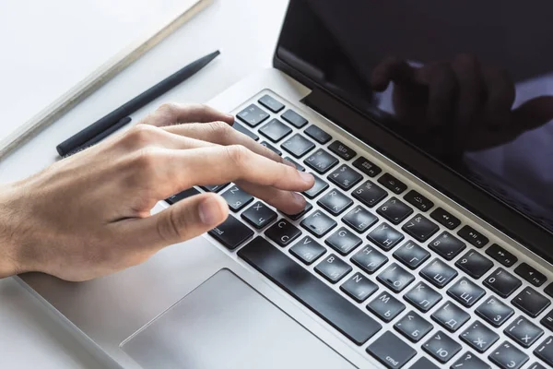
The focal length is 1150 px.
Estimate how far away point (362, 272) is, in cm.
61.5
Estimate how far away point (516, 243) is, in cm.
62.6
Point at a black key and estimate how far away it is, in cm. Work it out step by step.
Location: (310, 291)
Edge pixels: (247, 244), (372, 335)
Apparent size = √((372 − 247)² + (335 − 244)²) = 155 px
Physical size ≈ 8.2 cm
Depth = focal length × physical size ÷ apparent size = 1150 × 8.2 ÷ 155 = 60.8 cm
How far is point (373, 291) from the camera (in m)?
0.61
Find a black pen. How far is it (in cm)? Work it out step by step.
Location: (132, 106)
Edge pixels: (58, 152), (218, 53)
Apparent size = √((218 − 58)² + (152 − 53)²) = 188 px
Physical size ≈ 11.7 cm
Depth = focal length × physical size ÷ apparent size = 1150 × 11.7 ÷ 188 = 71.6 cm
